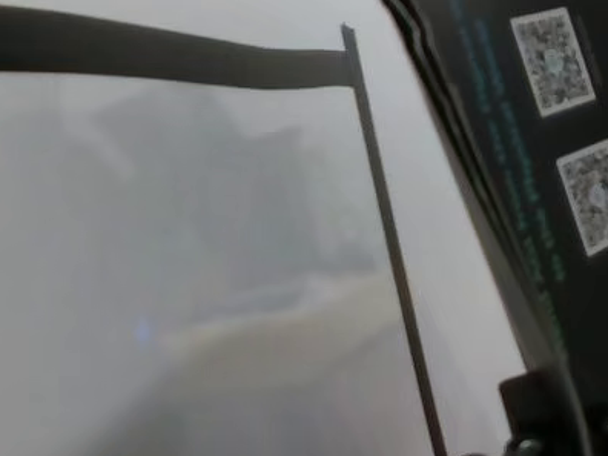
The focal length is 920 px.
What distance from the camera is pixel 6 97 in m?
0.211

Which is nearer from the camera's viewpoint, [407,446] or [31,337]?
[31,337]

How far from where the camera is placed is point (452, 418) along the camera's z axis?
42.0 cm

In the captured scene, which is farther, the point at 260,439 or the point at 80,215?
the point at 260,439

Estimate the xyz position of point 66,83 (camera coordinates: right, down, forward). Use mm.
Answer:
(-58, -35, 230)

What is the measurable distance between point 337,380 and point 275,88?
107 millimetres

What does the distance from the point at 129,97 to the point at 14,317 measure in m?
0.076

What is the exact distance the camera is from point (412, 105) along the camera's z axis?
45.5cm

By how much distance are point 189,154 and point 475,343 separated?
0.798 feet

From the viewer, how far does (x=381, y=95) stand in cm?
42.2

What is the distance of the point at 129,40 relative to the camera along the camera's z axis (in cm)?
25.5

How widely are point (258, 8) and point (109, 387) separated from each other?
0.155m

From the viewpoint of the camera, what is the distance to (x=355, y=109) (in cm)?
39.4

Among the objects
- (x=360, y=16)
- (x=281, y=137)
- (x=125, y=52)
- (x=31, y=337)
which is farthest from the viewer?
(x=360, y=16)

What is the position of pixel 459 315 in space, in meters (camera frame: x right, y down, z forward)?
(0.078, 0.044, 0.456)

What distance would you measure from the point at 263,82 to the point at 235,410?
4.60 inches

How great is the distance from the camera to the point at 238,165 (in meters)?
0.297

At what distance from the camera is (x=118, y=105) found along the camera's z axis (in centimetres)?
24.7

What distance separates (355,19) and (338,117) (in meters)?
0.060

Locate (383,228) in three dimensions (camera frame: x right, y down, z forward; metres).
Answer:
(0.034, 0.000, 0.395)

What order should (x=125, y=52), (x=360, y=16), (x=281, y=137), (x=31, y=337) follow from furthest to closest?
(x=360, y=16) > (x=281, y=137) > (x=125, y=52) > (x=31, y=337)

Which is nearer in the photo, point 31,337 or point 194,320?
point 31,337

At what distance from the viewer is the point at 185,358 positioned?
252 millimetres
